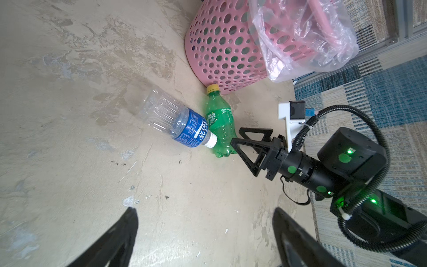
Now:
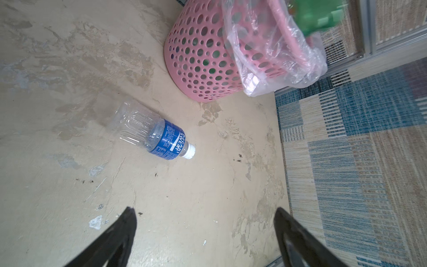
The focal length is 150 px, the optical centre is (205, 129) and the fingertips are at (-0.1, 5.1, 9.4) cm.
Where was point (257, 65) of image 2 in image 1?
[282, 49]
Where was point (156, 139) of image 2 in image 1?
[181, 126]
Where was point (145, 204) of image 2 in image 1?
[170, 188]
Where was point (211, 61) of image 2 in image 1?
[234, 49]
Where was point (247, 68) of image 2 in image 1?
[272, 53]
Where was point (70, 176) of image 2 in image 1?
[106, 158]
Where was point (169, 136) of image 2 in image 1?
[193, 124]
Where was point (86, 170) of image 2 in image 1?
[119, 153]
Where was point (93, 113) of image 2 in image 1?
[124, 102]
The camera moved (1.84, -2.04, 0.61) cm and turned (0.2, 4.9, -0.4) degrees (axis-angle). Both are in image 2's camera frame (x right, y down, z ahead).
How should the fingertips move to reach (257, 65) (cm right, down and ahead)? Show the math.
Same point in image 1: (282, 49)
Lens distortion: small, but non-square pixels can throw off triangulation
Depth by eye ~ 22.1 cm
Right of the camera ~ 7.7 cm
Down from the camera ~ -8.8 cm
Offset = (right, down, depth) - fingertips = (7.7, -8.8, 22.1) - (-0.1, 5.1, 9.4) = (7.8, -13.9, 12.7) cm
Between the fingers? no
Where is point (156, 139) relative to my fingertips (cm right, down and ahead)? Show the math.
Same point in image 1: (181, 126)
Lens distortion: small, but non-square pixels can throw off triangulation
Depth by eye ~ 24.6 cm
Right of the camera = (x - centre x) * depth / focal length = (156 - 205) * 24.6 / 150 = -8.0 cm
Down from the camera = (y - centre y) * depth / focal length = (139 - 129) * 24.6 / 150 = 1.6 cm
Offset = (right, down, depth) - fingertips = (-8.0, 1.6, 24.6) - (-0.1, 5.1, 9.4) = (-7.9, -3.5, 15.2) cm
Between the fingers? no
